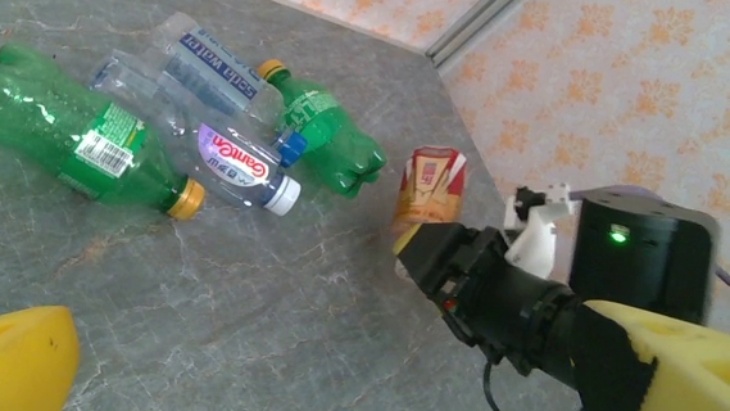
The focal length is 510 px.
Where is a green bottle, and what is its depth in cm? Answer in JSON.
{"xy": [25, 107], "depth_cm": 29.7}
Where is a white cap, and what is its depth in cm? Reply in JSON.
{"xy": [286, 194], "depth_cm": 40.5}
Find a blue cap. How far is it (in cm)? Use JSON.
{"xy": [295, 145], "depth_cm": 44.5}
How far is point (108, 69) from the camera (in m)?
0.362
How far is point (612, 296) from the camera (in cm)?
28.2
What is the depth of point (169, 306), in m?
0.338
